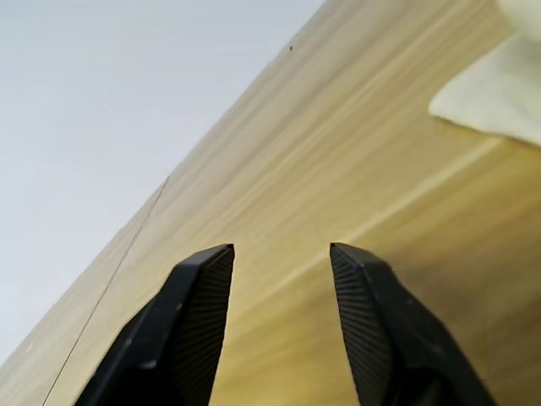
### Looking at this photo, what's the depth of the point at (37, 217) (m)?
0.590 m

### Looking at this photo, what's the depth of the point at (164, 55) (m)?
0.433 m

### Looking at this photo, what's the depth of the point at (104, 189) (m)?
0.571 m

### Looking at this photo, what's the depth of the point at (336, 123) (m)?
0.214 m

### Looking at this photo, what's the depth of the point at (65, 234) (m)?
0.624 m

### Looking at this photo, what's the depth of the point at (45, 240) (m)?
0.621 m

